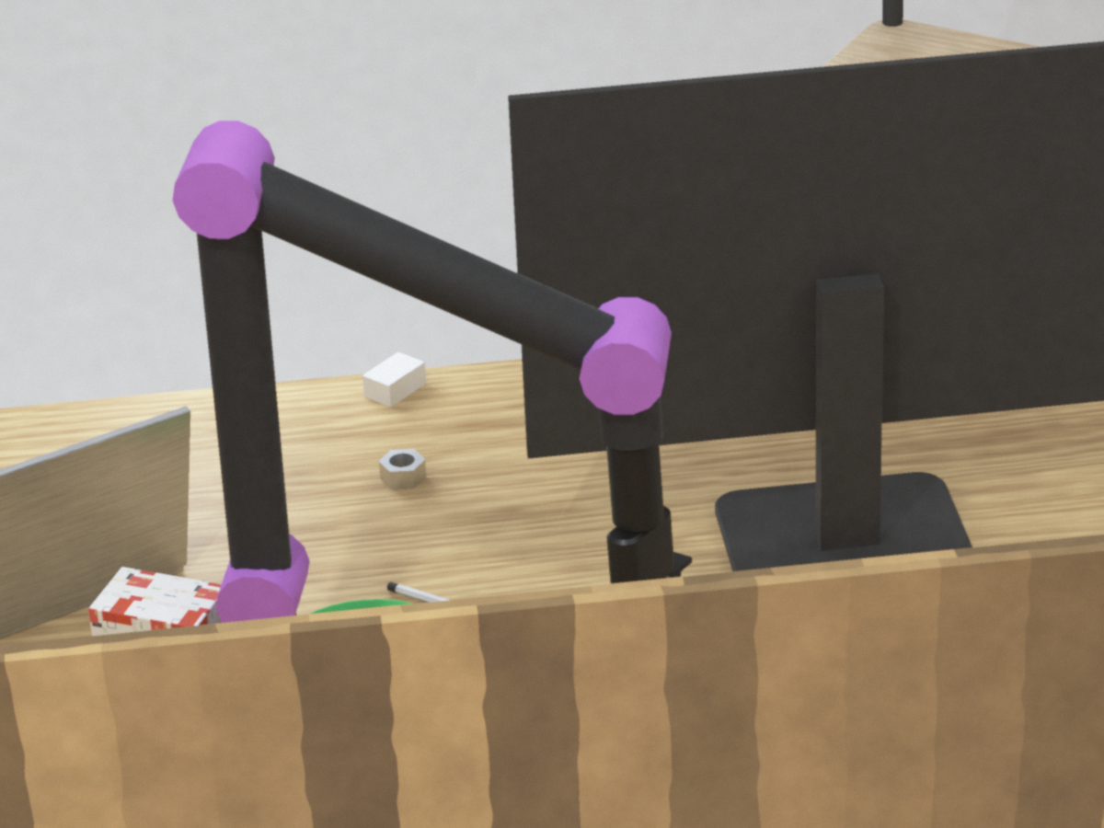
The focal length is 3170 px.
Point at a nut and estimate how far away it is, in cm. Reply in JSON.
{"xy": [402, 468], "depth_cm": 301.4}
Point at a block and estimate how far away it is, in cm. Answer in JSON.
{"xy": [394, 379], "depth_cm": 314.3}
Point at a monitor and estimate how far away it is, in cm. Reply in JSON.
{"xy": [827, 267], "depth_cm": 276.2}
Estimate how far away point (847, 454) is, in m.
2.84
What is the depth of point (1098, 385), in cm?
286.1
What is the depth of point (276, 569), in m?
2.53
